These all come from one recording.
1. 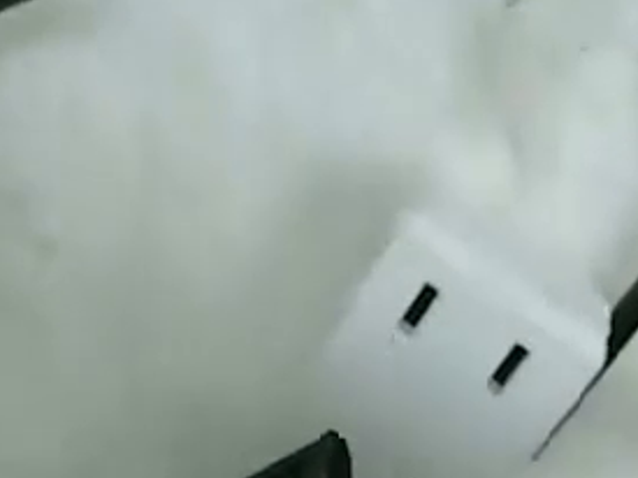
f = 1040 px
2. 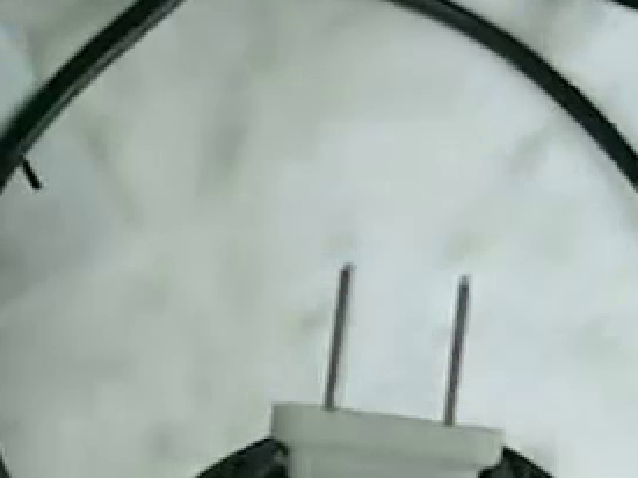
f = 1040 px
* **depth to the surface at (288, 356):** 20.1 cm.
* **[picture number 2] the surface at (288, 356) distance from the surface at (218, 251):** 2.4 cm.
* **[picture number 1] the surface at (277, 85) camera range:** 13.8 cm.
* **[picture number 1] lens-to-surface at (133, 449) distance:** 15.8 cm.
